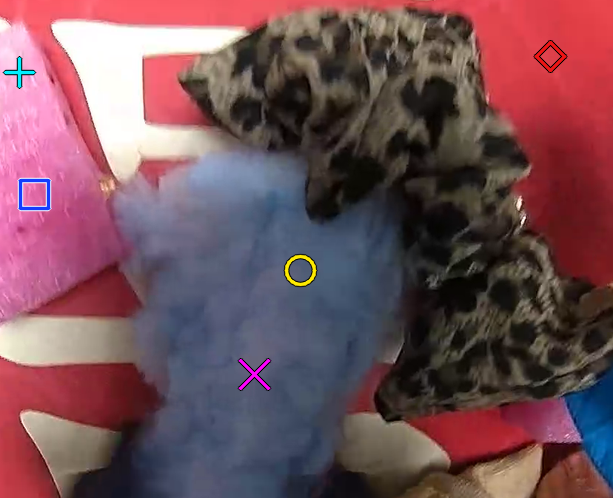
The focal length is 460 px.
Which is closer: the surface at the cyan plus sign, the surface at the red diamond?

The surface at the cyan plus sign.

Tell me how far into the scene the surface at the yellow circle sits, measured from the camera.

9.7 cm.

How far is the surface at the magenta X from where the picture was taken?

9.4 cm.

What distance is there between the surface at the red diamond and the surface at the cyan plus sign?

17.6 cm.

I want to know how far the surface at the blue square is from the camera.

8.9 cm.

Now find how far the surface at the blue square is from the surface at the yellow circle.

6.2 cm.

